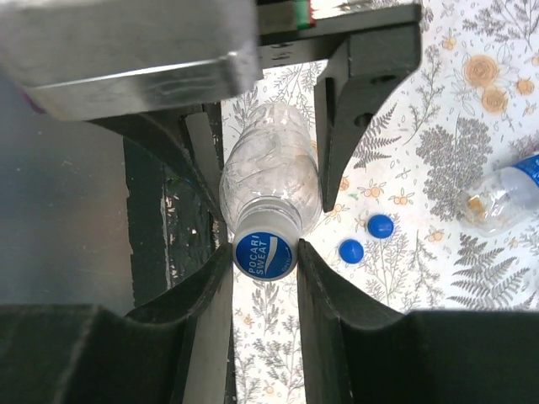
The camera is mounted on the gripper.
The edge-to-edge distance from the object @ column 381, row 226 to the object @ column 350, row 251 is 18 mm.
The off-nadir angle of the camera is 8°.
